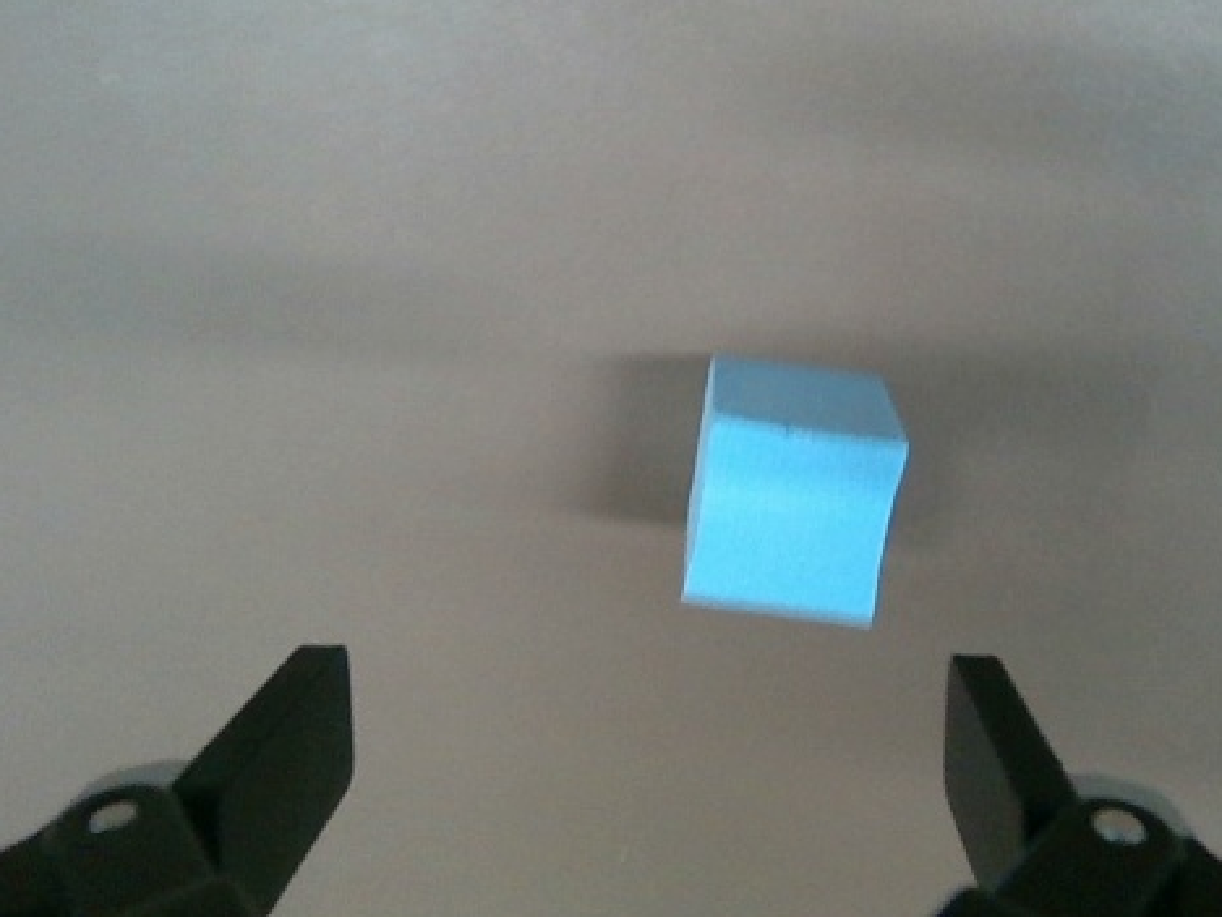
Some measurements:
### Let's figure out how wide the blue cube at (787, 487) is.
6.0cm, roughly.

